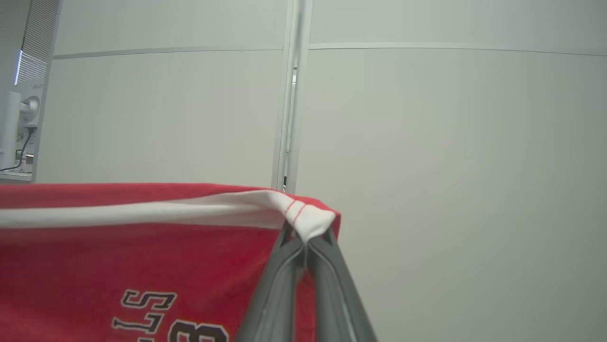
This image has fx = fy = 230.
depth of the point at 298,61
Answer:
0.739 meters
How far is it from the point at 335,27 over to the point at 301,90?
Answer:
0.229 meters
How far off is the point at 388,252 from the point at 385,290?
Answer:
0.106 meters
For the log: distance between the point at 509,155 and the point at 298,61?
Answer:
0.665 meters
